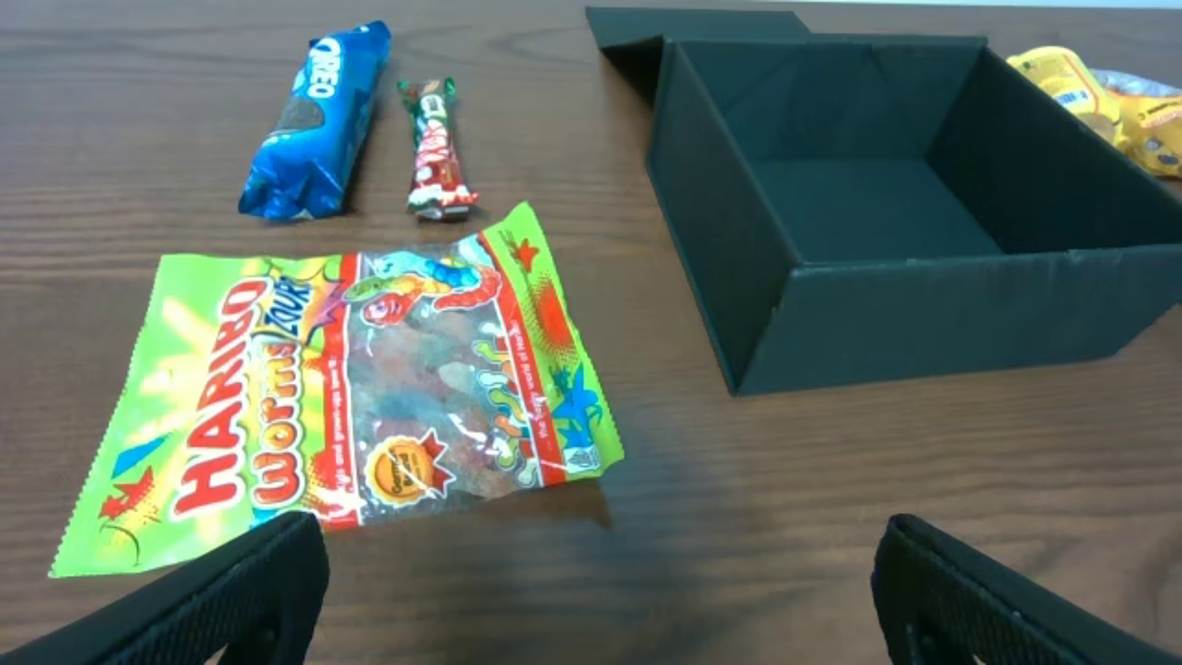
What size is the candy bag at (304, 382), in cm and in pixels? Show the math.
True size ≈ 18.2 cm
Edge pixels: (112, 421), (576, 329)
Size in the image = sqrt((576 - 112)^2 + (421 - 329)^2) = 473 px
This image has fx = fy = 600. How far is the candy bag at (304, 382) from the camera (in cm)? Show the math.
Distance from the camera = focal length * true size / size in the image = 600 * 18.2 / 473 = 23.1 cm
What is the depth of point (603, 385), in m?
0.265
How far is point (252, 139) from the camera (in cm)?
36.2
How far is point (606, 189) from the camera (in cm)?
35.7
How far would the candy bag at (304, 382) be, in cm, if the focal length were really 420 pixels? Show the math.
Distance from the camera = focal length * true size / size in the image = 420 * 18.2 / 473 = 16.2 cm
